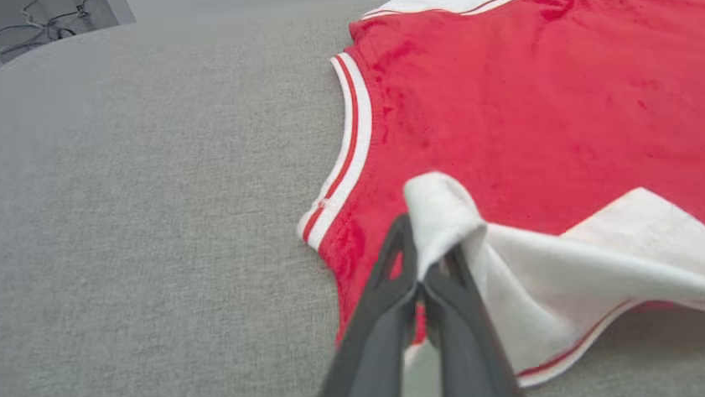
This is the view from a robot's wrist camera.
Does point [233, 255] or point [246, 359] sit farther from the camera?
point [233, 255]
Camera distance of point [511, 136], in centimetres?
23
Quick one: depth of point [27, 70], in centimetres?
39
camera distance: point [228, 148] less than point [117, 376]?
No
